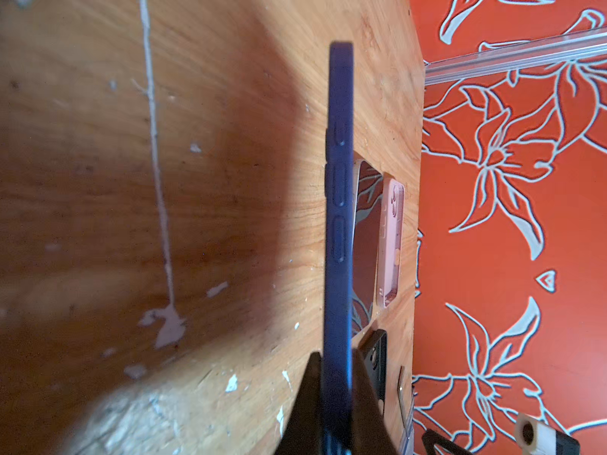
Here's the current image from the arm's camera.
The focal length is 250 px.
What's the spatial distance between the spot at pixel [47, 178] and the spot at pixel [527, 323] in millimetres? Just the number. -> 718
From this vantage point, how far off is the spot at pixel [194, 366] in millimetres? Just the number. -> 105
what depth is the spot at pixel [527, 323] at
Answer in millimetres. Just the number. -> 499
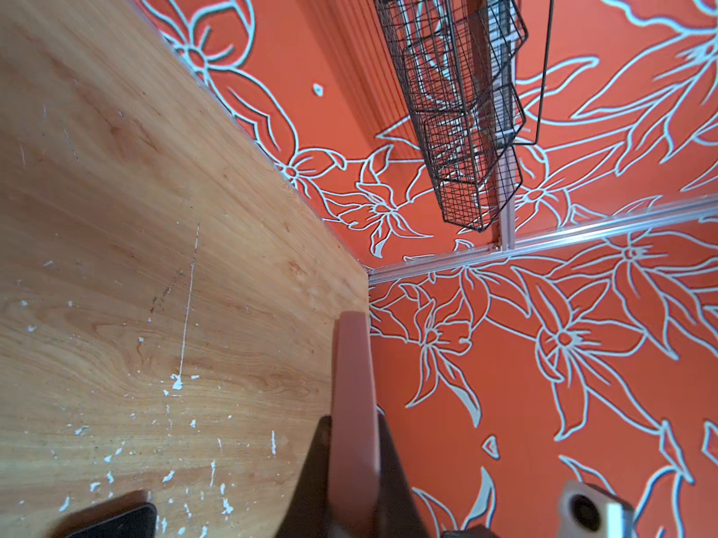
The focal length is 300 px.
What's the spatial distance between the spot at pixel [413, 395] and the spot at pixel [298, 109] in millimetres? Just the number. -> 685
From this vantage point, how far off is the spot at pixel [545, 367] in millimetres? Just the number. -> 717
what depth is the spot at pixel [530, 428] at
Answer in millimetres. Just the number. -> 686
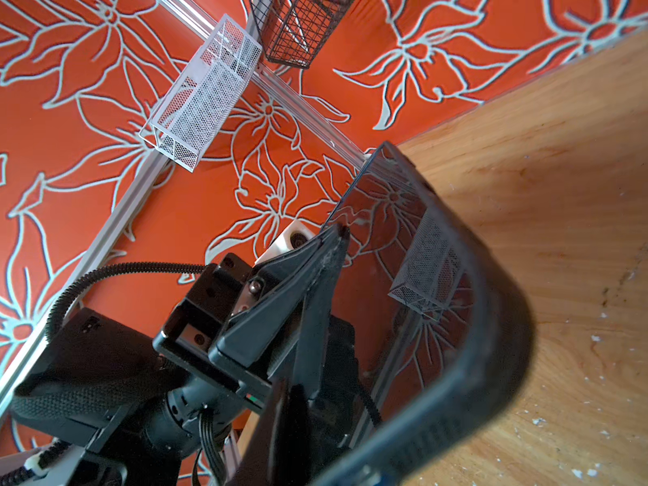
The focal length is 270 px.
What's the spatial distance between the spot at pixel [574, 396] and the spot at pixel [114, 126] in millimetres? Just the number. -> 772
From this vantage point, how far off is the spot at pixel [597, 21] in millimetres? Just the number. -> 349
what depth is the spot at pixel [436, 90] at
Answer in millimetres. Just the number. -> 519
